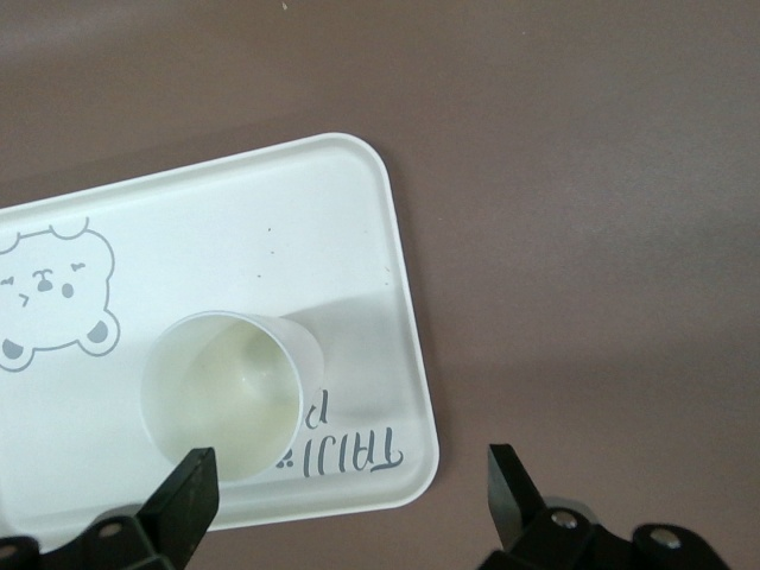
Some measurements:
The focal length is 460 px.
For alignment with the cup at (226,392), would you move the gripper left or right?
left
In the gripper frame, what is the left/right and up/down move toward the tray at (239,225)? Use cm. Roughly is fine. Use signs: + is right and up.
-8, 8
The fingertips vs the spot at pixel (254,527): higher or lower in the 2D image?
higher
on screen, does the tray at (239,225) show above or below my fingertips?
above
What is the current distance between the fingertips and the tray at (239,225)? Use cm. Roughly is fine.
17
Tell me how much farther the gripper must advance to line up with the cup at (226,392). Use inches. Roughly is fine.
5
